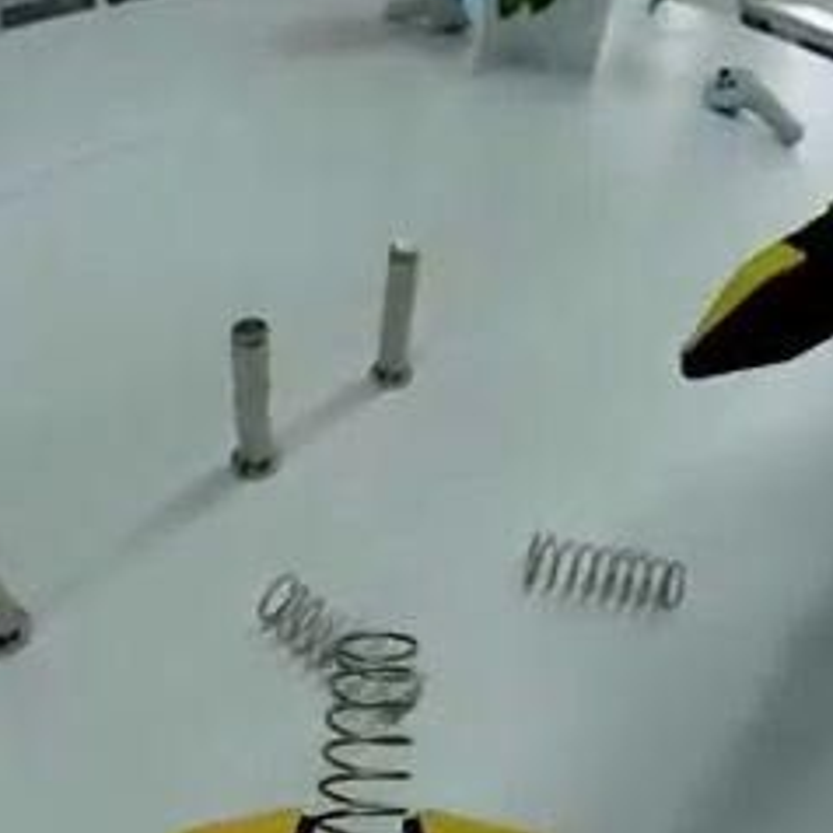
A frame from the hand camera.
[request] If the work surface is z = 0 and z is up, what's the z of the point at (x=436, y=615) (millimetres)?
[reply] It's 0 millimeters up.
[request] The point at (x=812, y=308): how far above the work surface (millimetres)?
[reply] It's 103 millimeters up.
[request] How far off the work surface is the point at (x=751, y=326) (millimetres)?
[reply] It's 95 millimeters up.
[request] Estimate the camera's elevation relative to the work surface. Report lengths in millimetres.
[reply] The camera is at 187 millimeters.
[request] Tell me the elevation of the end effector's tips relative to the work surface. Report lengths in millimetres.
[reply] I'd estimate 63 millimeters.
